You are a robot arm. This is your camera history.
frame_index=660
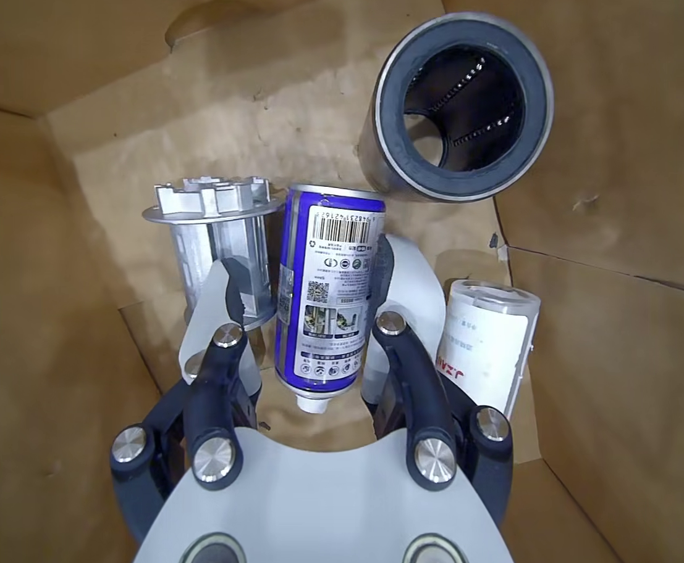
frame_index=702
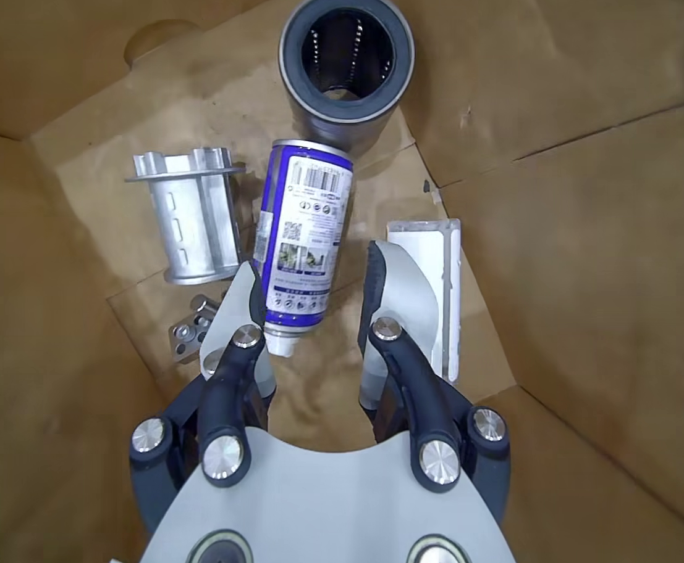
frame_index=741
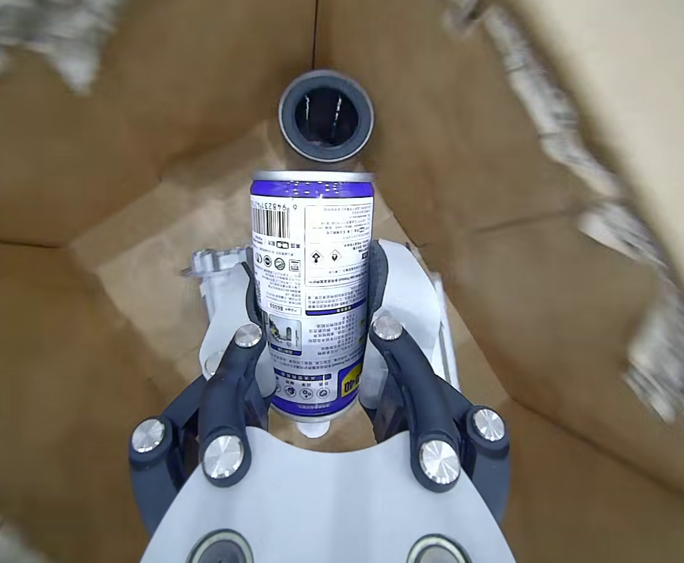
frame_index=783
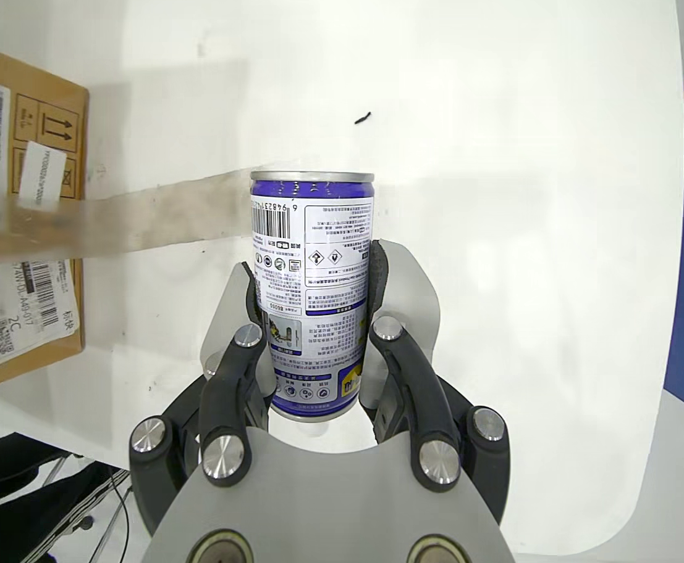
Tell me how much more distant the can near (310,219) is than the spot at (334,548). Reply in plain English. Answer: Close to 3.9 centimeters.
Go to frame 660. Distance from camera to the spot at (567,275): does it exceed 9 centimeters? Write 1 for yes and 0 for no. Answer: 1
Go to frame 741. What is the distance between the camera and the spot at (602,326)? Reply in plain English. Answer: Roughly 11.0 centimeters from the viewpoint.
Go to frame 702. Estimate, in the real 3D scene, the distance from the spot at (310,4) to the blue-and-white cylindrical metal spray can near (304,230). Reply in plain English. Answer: About 9.1 centimeters apart.
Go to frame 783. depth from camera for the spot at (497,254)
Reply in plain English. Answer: It's roughly 17.6 centimeters from the lens.
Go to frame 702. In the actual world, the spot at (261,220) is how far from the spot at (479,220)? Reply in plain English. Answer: I'd say 10.9 centimeters.
